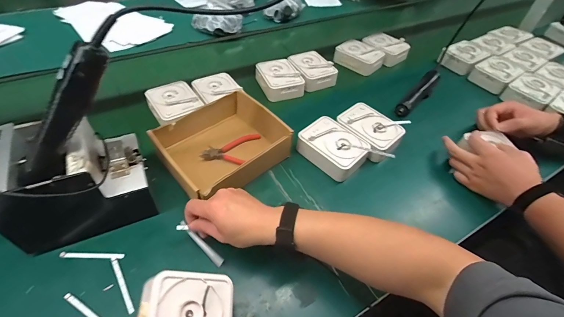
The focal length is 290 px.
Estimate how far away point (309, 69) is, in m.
0.780
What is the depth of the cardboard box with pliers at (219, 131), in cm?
56.3
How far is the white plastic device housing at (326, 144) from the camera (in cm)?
60.1
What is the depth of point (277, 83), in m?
0.747
